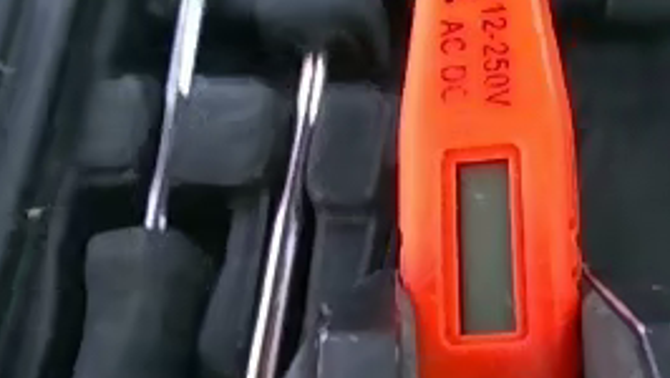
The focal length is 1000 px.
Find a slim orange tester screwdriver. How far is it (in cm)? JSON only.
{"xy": [477, 172], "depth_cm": 9.9}
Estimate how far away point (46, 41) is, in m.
0.165
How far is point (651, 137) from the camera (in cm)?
17.1
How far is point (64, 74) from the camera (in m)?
0.166
